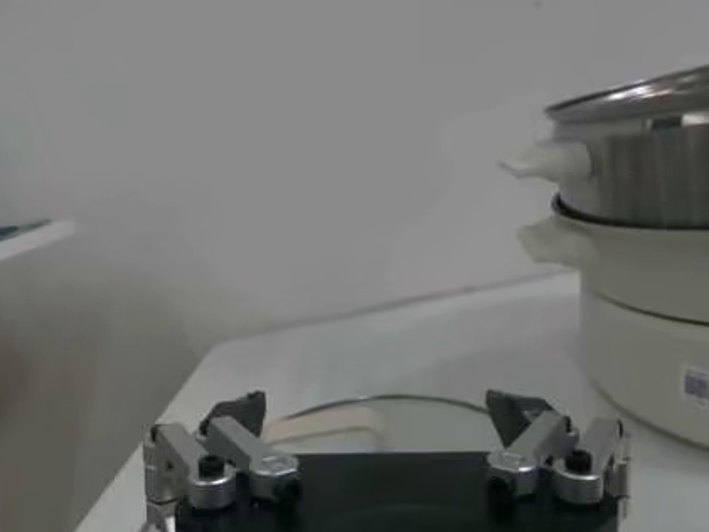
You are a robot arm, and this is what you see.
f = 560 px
pixel (405, 191) depth estimate (cm) = 69.9
pixel (654, 517) or pixel (29, 101) farther away = pixel (29, 101)
depth of pixel (32, 357) (cm) = 79.9
pixel (218, 100) camera range (cm) = 68.7
pixel (138, 189) depth from viewpoint (cm) = 72.4
depth to pixel (349, 98) (cm) = 67.5
